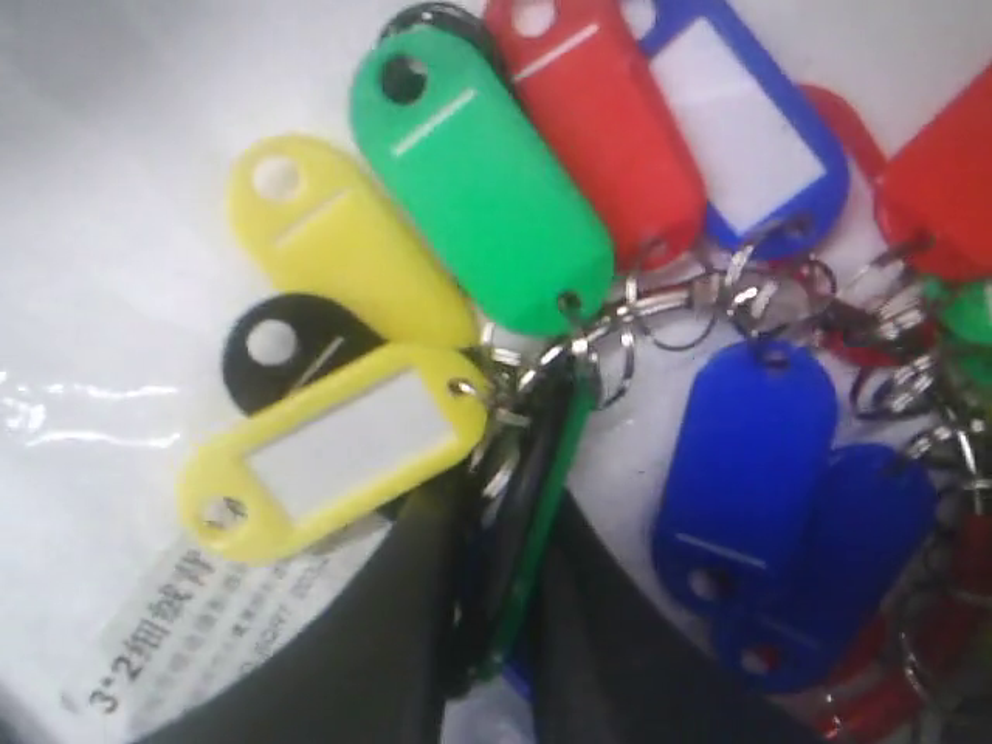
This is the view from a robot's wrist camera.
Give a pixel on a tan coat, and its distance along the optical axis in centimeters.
The camera can't see the tan coat from here.
Give your best guess for how wide the key tags near (481, 186) is. Round it. Tell me briefly.
Just about 2 cm.
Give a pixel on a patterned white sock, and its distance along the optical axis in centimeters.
No patterned white sock in view, so I can't say.
